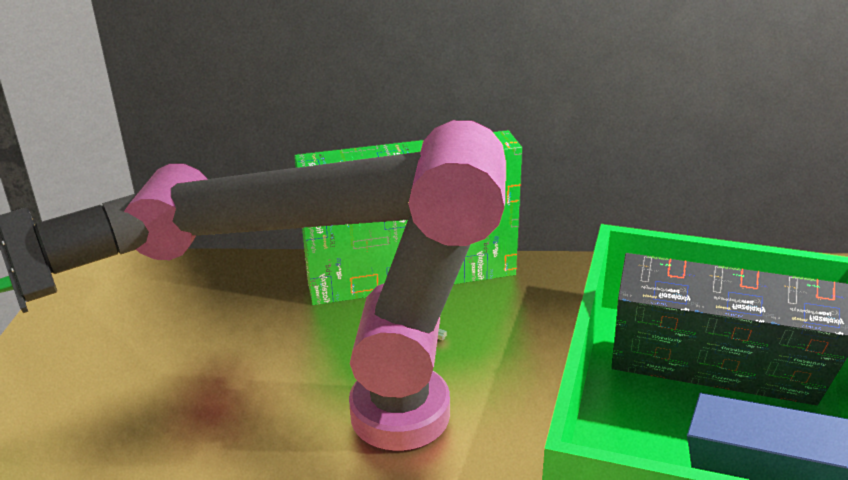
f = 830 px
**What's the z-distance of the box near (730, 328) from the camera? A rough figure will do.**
838 mm.

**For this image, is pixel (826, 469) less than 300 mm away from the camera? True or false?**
False.

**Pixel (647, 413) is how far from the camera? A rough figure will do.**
919 mm.

